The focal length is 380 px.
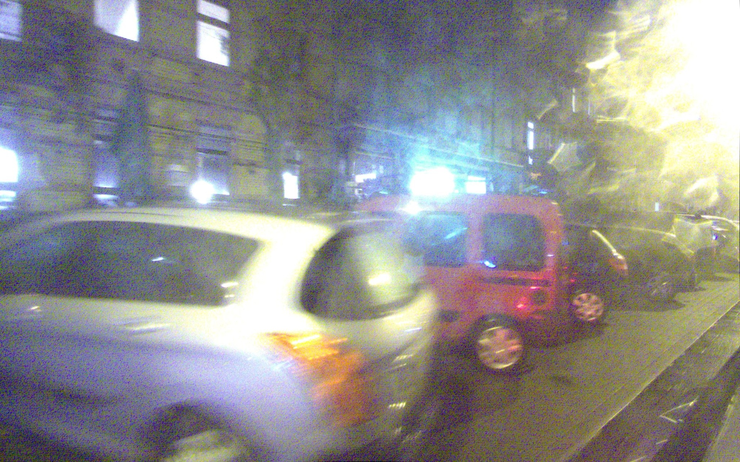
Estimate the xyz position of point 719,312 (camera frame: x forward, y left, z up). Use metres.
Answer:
(6.65, -6.17, -1.44)

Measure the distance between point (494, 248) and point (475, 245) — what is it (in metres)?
0.19

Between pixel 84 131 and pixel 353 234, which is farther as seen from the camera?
pixel 84 131

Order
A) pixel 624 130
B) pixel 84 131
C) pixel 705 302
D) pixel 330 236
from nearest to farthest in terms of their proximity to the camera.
pixel 330 236, pixel 705 302, pixel 84 131, pixel 624 130

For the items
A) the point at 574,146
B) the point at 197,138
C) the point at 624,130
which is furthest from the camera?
the point at 624,130

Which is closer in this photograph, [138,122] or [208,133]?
[138,122]

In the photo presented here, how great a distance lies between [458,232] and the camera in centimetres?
398

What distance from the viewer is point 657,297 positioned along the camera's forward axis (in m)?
7.56

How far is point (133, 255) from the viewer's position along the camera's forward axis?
2113mm

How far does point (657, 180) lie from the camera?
3843 cm

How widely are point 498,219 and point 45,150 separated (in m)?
10.0

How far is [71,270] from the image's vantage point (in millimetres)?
2241

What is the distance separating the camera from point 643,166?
121 ft

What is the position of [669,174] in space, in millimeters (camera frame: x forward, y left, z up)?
(43671, -34752, 5684)

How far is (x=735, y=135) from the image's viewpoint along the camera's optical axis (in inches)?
1470

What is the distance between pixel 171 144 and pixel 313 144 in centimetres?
454

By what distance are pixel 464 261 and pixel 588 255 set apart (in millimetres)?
2945

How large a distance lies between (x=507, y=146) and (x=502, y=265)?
1887 centimetres

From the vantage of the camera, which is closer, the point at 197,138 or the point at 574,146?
the point at 197,138

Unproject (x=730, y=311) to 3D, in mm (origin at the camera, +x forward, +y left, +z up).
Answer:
(6764, -6459, -1449)

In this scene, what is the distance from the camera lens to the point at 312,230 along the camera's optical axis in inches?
72.8

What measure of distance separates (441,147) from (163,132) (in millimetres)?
11257

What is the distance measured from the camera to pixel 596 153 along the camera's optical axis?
2025 centimetres
